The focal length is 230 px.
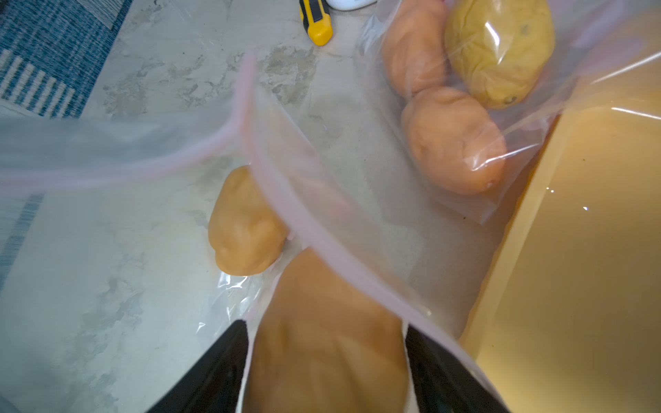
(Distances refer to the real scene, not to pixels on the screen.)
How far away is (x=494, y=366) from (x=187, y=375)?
0.679ft

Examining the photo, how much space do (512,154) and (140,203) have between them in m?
0.410

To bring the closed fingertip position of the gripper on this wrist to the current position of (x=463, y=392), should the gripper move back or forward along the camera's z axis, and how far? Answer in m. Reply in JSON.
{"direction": "back", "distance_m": 0.034}

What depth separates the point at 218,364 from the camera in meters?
0.072

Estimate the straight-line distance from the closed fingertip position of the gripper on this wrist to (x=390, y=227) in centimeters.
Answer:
14.1

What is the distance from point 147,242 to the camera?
0.294m

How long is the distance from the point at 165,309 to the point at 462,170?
0.324 meters

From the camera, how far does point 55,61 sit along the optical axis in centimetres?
41.0

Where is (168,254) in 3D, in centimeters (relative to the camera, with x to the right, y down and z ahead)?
(-19.2, 5.6, 28.0)

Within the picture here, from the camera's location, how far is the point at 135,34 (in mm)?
424

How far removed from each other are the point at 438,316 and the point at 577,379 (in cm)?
9.1

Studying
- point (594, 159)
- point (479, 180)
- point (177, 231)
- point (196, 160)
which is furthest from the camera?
point (196, 160)

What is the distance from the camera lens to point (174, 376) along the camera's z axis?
0.787 feet

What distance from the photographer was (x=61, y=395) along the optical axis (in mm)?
270

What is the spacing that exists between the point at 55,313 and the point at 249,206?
0.346 m

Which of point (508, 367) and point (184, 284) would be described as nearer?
point (508, 367)

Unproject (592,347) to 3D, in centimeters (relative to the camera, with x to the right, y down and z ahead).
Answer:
(18.5, 9.3, 16.2)

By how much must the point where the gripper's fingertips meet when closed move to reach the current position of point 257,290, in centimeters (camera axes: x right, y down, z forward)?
(-7.2, 3.2, 14.5)

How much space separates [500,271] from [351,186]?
0.141 metres

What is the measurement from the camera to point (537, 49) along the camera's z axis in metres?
0.150

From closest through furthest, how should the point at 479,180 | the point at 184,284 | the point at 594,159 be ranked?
1. the point at 479,180
2. the point at 594,159
3. the point at 184,284

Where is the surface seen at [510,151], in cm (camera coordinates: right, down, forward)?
(12.2, -3.3, 15.4)

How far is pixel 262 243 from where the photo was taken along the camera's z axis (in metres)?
0.183

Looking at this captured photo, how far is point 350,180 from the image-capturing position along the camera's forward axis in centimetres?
24.2

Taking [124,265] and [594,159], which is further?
[124,265]

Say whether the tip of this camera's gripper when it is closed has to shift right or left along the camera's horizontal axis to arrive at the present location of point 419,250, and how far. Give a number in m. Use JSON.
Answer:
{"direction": "right", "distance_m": 0.082}
